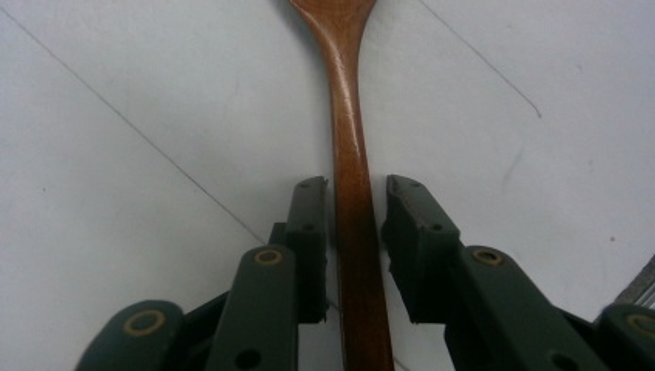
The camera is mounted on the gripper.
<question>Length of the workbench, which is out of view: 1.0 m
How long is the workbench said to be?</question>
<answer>The workbench is given as 1.0 m long.</answer>
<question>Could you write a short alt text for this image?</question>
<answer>Gripper fingers on either side of a wooden utensil's handle on a white surface.</answer>
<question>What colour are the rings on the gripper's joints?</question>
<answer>Brassy gold</answer>
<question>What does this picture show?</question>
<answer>A brown wooden utensil, shaped like a spoon, lies on a white surface between the two dark fingers of a gripper.</answer>
<question>Quick one: depth of pixel (584, 167)?</question>
<answer>about 0.114 m</answer>
<question>Report the depth value at the spoon handle at pixel (351, 116).</question>
<answer>about 0.090 m</answer>
<question>distance camera pixel (173, 260)</question>
<answer>about 0.114 m</answer>
<question>depth from camera for pixel (417, 156)</question>
<answer>about 0.113 m</answer>
